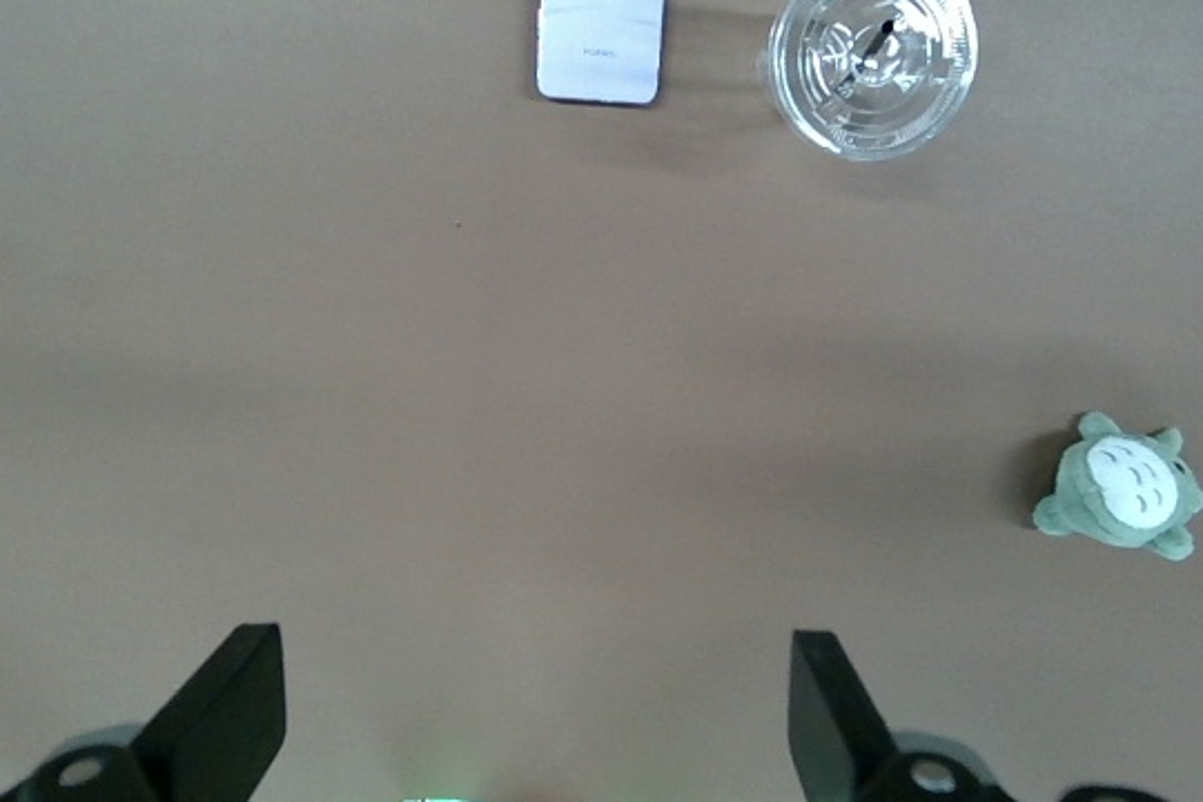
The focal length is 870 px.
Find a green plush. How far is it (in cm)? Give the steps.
Position in the image: (1123, 491)
Endpoints: (1111, 545), (1134, 436)
Apparent size = √((1134 − 1111)² + (545 − 436)²) = 111 px
Actual size ≈ 7.5 cm
Distance = focal length × actual size / apparent size = 870 × 7.5 / 111 = 58.8 cm
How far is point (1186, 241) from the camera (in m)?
0.585
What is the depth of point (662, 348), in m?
0.596
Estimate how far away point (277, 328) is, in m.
0.585
